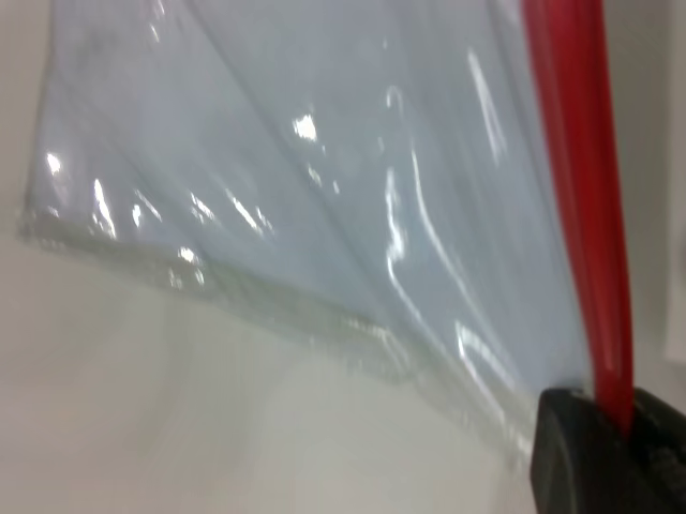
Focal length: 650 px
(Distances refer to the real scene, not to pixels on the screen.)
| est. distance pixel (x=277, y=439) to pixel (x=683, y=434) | 9.6 centimetres |
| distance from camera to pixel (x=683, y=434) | 10.6 centimetres |
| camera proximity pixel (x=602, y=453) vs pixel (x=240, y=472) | pixel (x=602, y=453) |
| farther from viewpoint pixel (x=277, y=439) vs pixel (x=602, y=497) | pixel (x=277, y=439) |
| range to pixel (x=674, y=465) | 10.7 centimetres |
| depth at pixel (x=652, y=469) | 11.5 centimetres |
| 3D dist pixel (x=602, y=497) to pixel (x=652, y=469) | 3.3 centimetres |
